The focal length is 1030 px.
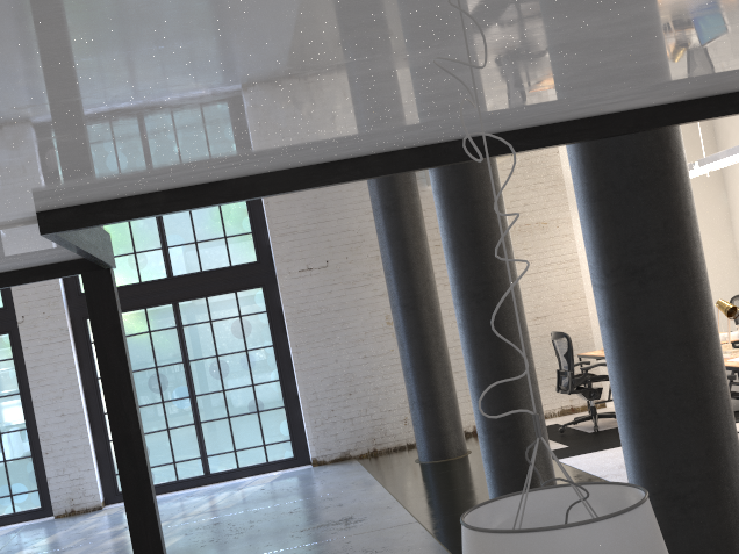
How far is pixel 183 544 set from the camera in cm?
881

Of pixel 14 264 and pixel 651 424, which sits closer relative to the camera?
pixel 651 424

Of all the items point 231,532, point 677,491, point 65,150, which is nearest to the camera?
point 65,150

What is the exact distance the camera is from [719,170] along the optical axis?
12875 mm

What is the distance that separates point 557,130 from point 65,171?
1853 mm

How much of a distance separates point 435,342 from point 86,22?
30.5 feet

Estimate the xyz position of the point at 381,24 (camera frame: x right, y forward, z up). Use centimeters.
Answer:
(2, 207, 50)

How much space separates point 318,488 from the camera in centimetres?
1043

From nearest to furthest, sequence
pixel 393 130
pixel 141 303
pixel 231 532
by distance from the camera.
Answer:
pixel 393 130 → pixel 231 532 → pixel 141 303

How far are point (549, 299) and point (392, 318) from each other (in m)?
1.92

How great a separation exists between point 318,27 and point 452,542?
5.72 meters

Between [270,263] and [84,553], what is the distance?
14.3 feet

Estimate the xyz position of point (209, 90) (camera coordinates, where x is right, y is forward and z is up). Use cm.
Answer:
(-36, 233, 42)

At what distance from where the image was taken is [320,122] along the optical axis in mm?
2982

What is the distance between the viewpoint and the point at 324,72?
238cm

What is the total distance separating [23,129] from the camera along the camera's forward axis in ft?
7.73

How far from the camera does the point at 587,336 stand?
1254 cm

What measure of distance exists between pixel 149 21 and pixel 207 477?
1082cm

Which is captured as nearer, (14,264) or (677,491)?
(677,491)

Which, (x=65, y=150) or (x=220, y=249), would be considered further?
(x=220, y=249)

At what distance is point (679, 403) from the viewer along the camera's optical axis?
185 inches

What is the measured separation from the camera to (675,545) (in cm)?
473

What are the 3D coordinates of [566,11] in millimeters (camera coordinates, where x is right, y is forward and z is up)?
(421, 2254, 570)
